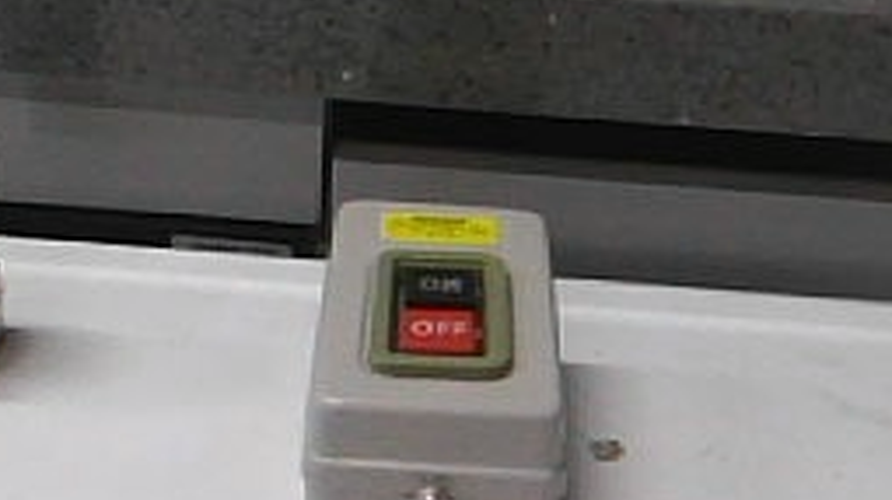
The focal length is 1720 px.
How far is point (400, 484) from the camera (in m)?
0.384
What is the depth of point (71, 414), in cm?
45.6
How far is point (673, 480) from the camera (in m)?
0.442
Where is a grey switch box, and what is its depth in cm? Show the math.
Position in the image: (439, 410)
Edge pixels: (309, 393), (561, 393)
Size in the image = 561 − 309 = 252 px
True size ≈ 5.6 cm
Distance from the camera = focal length × true size / size in the image = 1720 × 5.6 / 252 = 38.2 cm
